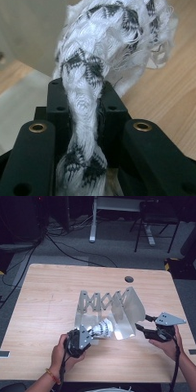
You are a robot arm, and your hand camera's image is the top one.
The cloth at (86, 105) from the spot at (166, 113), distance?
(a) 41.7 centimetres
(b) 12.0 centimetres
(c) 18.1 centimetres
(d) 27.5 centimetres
(b) 12.0 centimetres
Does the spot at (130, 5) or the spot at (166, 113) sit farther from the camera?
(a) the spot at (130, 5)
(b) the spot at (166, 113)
(b) the spot at (166, 113)
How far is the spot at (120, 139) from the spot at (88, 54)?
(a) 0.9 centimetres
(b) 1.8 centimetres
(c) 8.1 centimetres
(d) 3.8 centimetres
(d) 3.8 centimetres
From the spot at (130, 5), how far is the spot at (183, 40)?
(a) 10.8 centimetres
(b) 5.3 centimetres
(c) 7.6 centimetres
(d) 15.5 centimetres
(d) 15.5 centimetres
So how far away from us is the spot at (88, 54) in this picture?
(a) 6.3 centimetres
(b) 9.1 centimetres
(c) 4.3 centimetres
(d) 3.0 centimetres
(b) 9.1 centimetres
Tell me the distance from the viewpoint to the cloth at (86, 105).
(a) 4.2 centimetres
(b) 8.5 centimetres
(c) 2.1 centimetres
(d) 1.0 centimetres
(b) 8.5 centimetres
